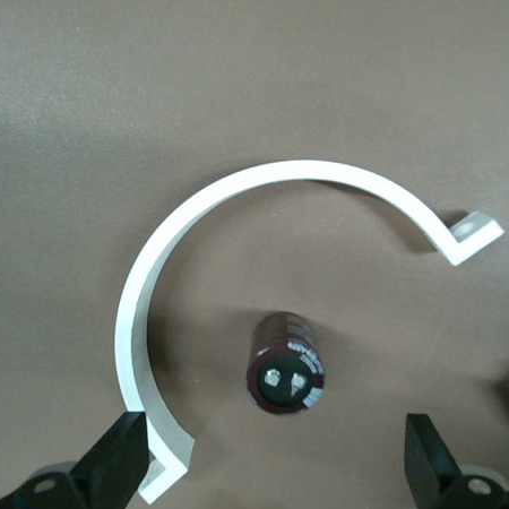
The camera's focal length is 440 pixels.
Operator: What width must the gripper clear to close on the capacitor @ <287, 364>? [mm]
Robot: Around 27 mm
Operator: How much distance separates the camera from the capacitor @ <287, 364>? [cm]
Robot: Around 15.9 cm
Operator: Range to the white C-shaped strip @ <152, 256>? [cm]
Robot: Around 17.3 cm
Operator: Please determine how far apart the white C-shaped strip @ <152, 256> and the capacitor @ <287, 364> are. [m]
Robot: Around 0.069 m
